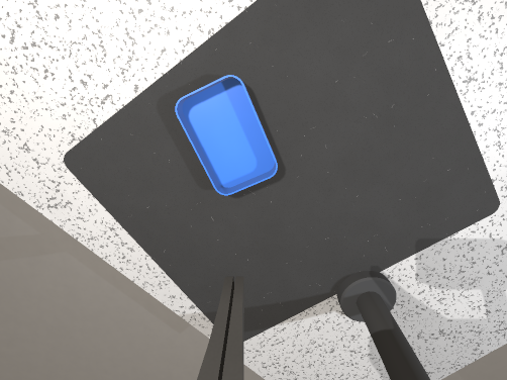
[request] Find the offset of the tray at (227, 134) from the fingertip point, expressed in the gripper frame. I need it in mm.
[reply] Estimate: 34 mm to the left, 5 mm up and 292 mm forward.
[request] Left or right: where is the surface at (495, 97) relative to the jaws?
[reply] right
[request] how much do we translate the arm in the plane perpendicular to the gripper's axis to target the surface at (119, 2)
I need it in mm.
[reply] Roughly 155 mm to the left and 155 mm up.
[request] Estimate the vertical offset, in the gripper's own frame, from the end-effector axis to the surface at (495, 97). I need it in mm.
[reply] Roughly 52 mm up.
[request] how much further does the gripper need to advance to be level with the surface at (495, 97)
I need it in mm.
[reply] I'd say 303 mm.
